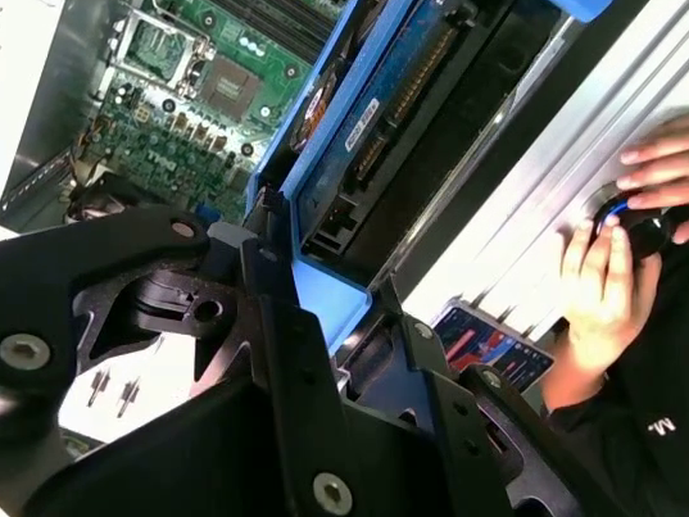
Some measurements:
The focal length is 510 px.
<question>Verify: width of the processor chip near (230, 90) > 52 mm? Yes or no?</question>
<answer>No.</answer>
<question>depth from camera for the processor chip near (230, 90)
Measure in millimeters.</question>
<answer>416 mm.</answer>
